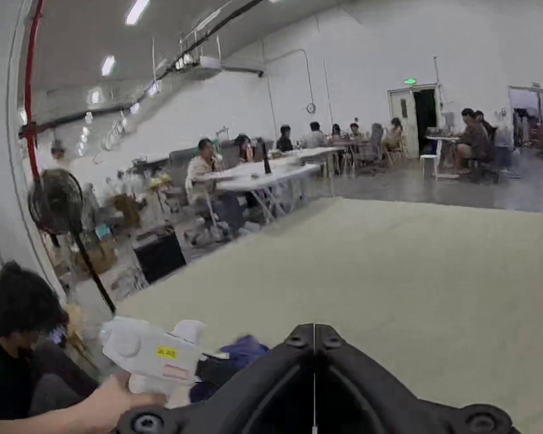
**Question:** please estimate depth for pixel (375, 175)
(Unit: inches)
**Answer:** Close to 182.2 inches.

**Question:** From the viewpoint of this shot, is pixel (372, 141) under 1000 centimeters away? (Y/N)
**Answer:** Y

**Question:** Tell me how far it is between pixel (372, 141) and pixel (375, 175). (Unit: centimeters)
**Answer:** I get 71.4 centimeters.

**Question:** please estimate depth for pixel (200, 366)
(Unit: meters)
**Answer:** Its depth is about 0.303 meters.

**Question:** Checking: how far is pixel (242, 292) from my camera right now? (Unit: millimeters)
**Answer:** Somewhere near 781 millimeters.

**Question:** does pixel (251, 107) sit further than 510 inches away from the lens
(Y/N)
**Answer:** N

